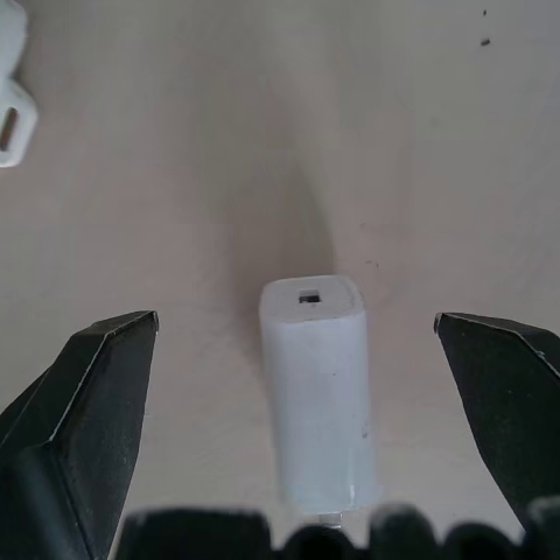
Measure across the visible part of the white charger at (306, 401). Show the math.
True size ~ 2.3 cm
Edges: (269, 405), (368, 397)
Apparent size = sqrt((368 - 269)**2 + (405 - 397)**2) = 99 px
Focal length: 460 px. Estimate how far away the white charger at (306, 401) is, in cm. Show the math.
Depth = focal length * true size / apparent size = 460 * 2.3 / 99 = 10.7 cm
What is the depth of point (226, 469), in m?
0.14
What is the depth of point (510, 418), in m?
0.08
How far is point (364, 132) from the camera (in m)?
0.12
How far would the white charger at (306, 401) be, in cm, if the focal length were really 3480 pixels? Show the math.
Depth = focal length * true size / apparent size = 3480 * 2.3 / 99 = 80.8 cm
